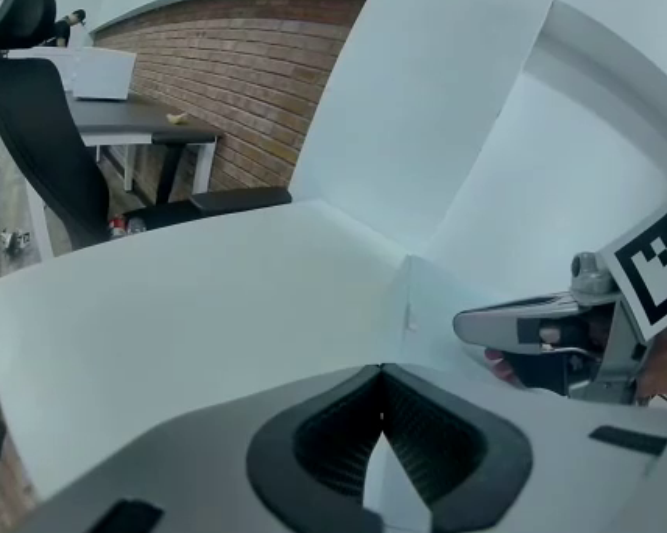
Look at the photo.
[request] Compute the depth of the point at (529, 64) in camera coordinates. Give it in centimeters.
[reply] 36.6 centimeters
[request] Could you tell me how far apart the point at (264, 148) and the point at (200, 125) really are (centimeters)?
[reply] 33.3 centimeters
[request] depth from camera for the point at (264, 148)
Give it in centimeters.
[reply] 87.4 centimeters
[request] Find out if the point at (200, 125) is farther than 70 centimeters from the camera
Yes or no?
[reply] yes
